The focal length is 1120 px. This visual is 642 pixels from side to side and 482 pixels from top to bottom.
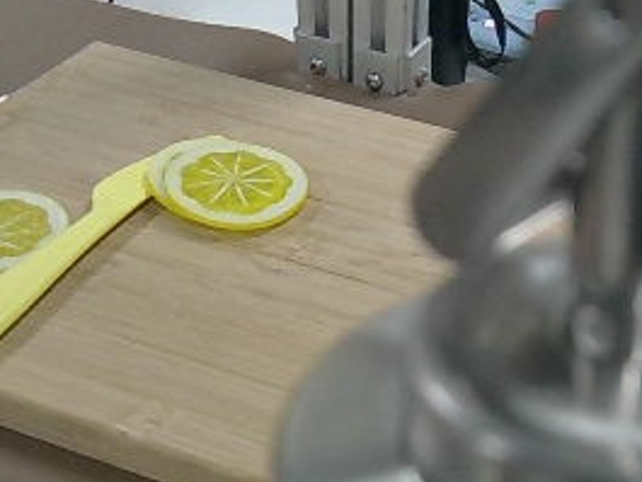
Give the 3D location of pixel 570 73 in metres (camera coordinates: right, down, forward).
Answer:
(0.028, -0.019, 0.126)

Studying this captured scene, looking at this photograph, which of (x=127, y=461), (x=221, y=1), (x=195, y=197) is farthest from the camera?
(x=221, y=1)

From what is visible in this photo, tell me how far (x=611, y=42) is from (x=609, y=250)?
0.091ft

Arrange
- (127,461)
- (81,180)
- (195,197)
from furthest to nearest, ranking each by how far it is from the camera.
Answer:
(81,180) > (195,197) > (127,461)

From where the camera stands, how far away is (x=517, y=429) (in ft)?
0.460

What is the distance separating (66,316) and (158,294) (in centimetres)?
3.3

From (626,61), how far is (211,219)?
1.121 feet

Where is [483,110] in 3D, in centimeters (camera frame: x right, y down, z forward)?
(1.9, -1.6, 13.4)

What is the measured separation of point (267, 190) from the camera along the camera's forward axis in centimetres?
47.4

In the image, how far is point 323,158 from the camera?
50.9cm

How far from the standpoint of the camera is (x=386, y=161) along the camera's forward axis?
1.668ft

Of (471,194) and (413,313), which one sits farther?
(413,313)

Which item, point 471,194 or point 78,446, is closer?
point 471,194

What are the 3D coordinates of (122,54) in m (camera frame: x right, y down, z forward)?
(-0.100, -0.095, 0.598)

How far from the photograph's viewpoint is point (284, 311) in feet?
1.376

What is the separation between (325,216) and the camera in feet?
1.541

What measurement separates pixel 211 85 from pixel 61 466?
242mm

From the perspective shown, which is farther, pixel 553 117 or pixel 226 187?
pixel 226 187

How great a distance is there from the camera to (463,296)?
164 mm

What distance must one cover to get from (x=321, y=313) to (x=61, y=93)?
214 millimetres

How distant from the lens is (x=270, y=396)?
1.250ft

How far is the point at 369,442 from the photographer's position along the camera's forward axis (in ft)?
0.537

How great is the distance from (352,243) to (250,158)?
66mm
